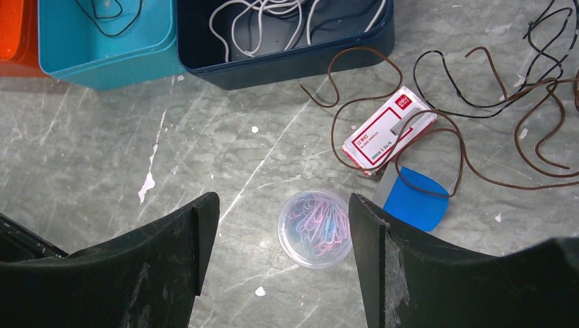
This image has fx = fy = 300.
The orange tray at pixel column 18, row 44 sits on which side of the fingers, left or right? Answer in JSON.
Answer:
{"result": "left"}
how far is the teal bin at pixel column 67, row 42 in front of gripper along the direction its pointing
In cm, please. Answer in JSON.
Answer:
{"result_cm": 25.8}
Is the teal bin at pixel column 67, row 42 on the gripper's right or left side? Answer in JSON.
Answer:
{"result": "left"}
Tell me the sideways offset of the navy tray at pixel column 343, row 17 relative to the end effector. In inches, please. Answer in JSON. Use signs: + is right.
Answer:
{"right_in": 1.9}
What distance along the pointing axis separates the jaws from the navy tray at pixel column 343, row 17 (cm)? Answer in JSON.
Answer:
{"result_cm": 19.4}
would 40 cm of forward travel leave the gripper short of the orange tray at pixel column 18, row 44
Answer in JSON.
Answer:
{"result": false}
